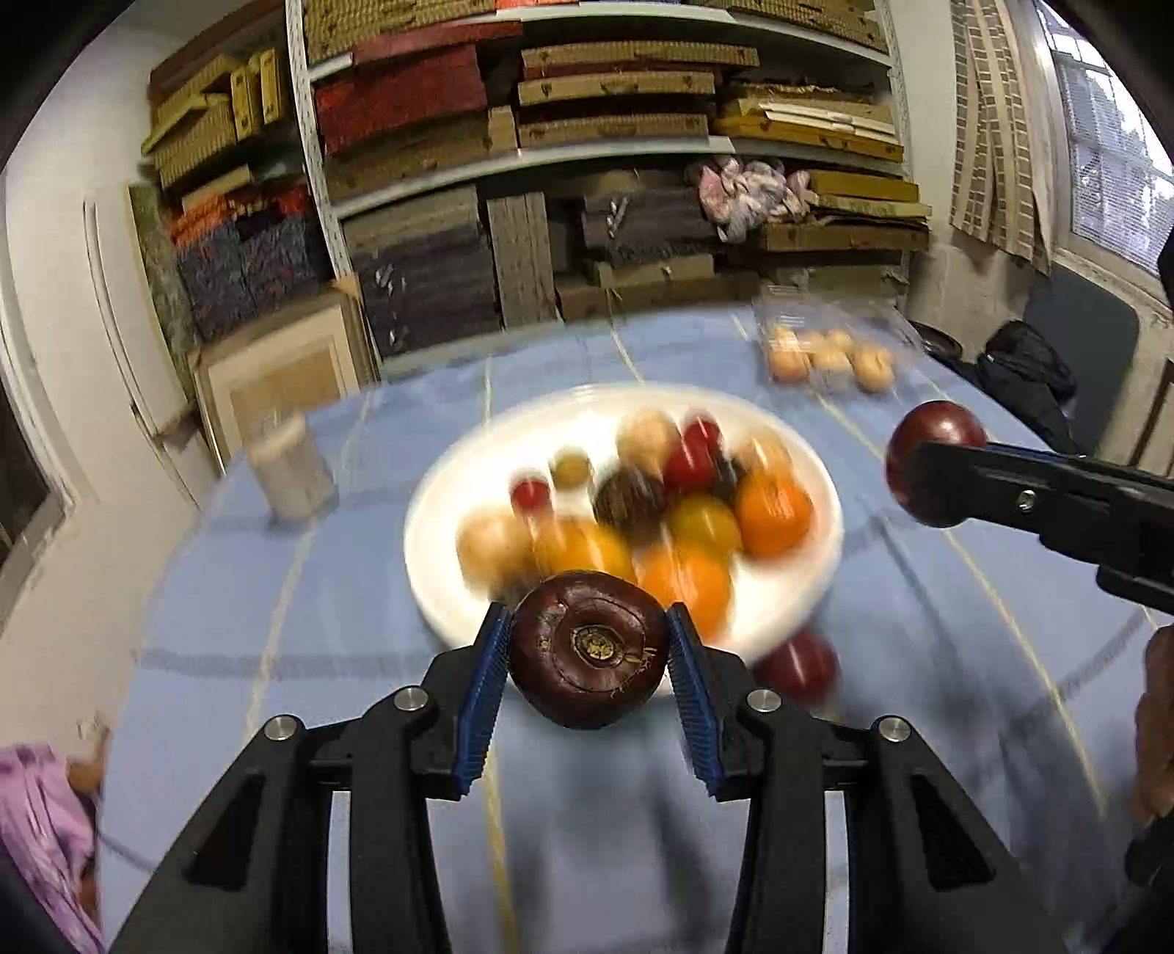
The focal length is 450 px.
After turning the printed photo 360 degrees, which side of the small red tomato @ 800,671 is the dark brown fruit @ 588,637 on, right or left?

Left

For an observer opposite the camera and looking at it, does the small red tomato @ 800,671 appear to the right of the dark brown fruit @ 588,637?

No

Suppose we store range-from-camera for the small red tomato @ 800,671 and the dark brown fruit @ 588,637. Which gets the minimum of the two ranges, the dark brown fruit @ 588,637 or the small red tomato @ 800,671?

The dark brown fruit

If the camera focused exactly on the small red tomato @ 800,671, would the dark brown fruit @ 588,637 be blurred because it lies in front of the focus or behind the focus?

In front of the focus

